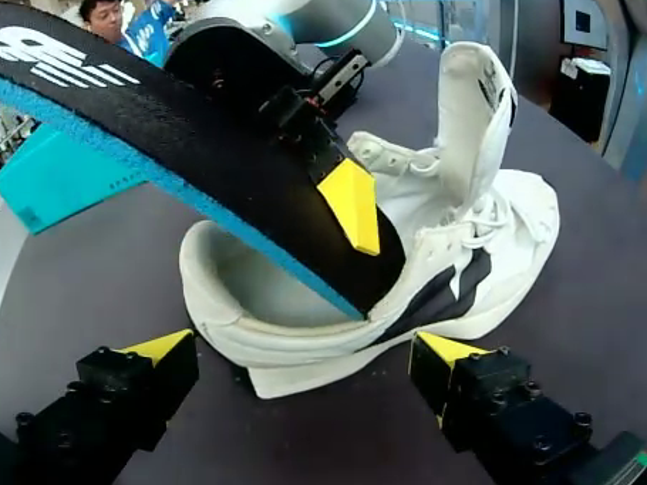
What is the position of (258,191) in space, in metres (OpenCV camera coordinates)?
(-0.022, -0.017, 0.100)

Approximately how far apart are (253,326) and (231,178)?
70 mm

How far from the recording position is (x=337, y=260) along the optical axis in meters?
0.116

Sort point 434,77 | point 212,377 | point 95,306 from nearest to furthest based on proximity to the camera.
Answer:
1. point 212,377
2. point 95,306
3. point 434,77

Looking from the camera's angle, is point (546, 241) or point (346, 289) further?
point (546, 241)

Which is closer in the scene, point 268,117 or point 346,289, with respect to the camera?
point 346,289

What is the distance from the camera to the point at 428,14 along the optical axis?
8.638 ft

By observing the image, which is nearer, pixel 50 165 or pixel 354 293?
pixel 354 293

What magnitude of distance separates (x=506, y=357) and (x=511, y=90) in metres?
0.097

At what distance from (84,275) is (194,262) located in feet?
0.942

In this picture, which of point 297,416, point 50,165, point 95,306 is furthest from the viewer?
point 50,165

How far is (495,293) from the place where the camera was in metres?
0.173

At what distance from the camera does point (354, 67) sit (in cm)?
15.8

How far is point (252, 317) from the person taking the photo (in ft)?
0.433

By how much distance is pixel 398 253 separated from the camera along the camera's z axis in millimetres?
156

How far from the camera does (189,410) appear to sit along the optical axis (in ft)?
0.606

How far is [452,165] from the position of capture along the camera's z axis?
164mm

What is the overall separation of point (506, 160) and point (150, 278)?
0.427 meters

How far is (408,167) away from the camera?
17.2 centimetres

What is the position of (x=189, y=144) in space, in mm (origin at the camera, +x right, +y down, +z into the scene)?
(-42, -30, 84)

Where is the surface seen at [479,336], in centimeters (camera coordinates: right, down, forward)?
(11.1, 6.8, 18.6)

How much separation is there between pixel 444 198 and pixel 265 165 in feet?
0.389

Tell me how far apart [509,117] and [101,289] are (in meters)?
0.381
